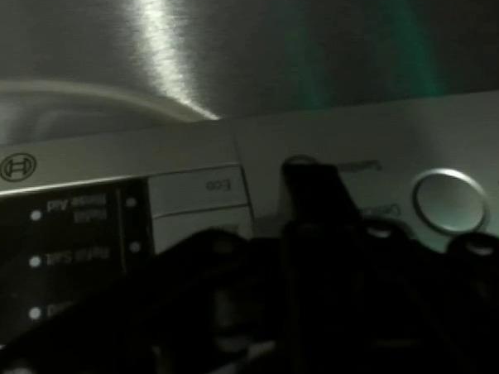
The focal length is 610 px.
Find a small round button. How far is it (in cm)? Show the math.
Location: (447, 196)
Edges: (414, 202), (484, 202)
Apparent size = 484 - 414 = 70 px
Real size ≈ 2.1 cm
Distance from the camera = focal length · real size / apparent size = 610 · 2.1 / 70 = 18.3 cm
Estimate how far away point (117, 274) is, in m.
0.170
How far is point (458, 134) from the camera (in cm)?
19.7
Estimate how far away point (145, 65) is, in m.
0.251
